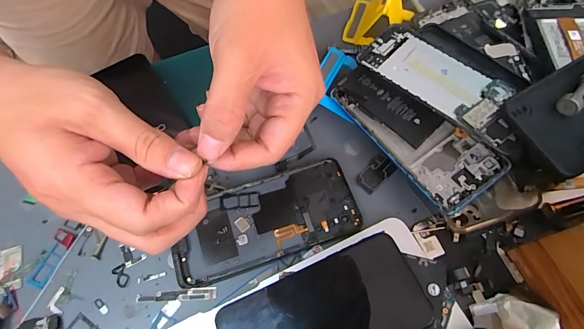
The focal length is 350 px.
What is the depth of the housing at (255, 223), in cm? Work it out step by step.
Opposite edges: (171, 254), (350, 189)
Real span ≈ 17.3 cm
Span in pixels = √((350 - 171)² + (254 - 189)²) = 190 px
Distance = focal length · real span / span in pixels = 350 · 17.3 / 190 = 31.9 cm
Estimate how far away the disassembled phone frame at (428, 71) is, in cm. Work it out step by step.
Opposite edges: (373, 41), (494, 112)
Real span ≈ 13.2 cm
Span in pixels = √((494 - 373)² + (112 - 41)²) = 140 px
Distance = focal length · real span / span in pixels = 350 · 13.2 / 140 = 33.0 cm
